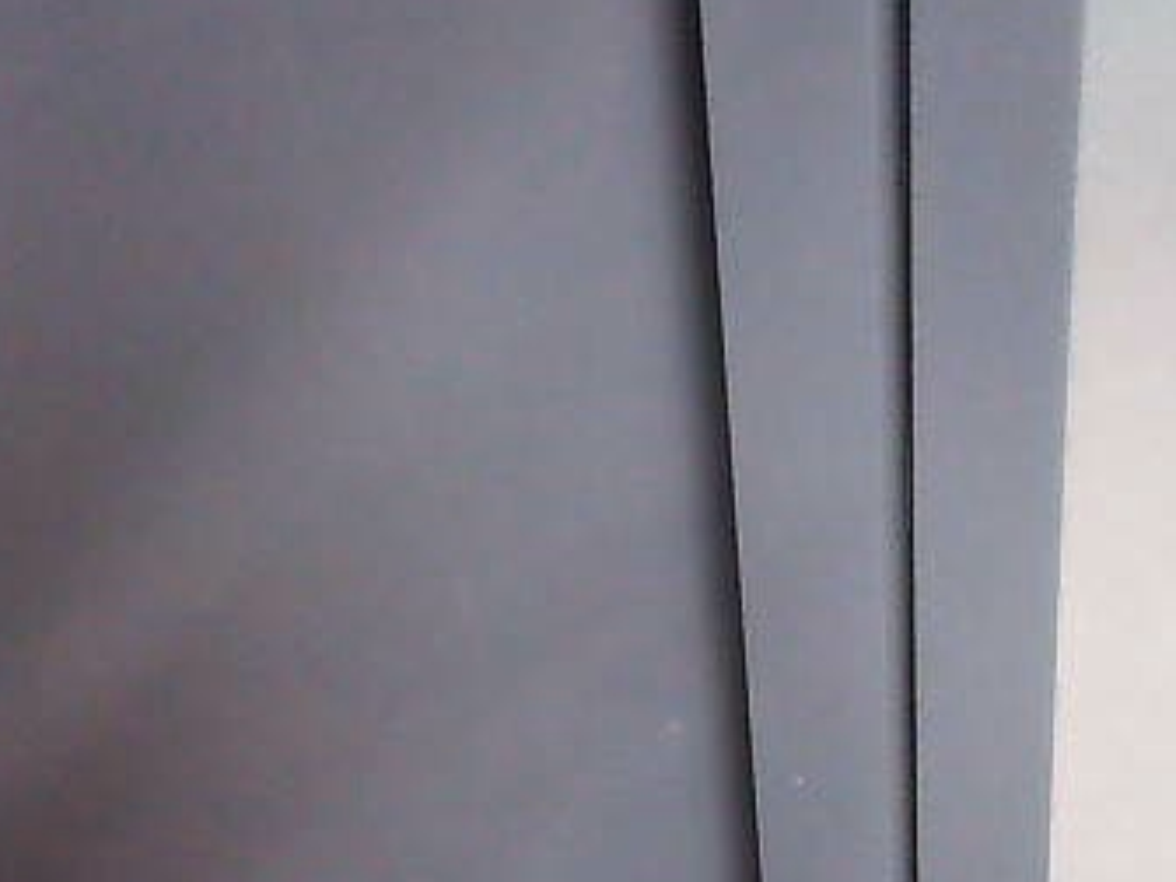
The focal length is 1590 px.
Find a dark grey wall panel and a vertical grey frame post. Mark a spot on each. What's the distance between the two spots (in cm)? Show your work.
Dark grey wall panel: pixel (141, 344), depth ≈ 26.6 cm
Vertical grey frame post: pixel (876, 372), depth ≈ 25.0 cm
Difference across the image ≈ 12.1 cm
Depth difference = 26.6 - 25.0 = 1.6 cm
Straight-line distance = √(difference across the image² + depth difference²) = √(12.1² + 1.6²) = 12.2 cm
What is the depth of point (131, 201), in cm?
25.4
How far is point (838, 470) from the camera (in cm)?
25.9
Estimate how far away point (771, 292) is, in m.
0.245
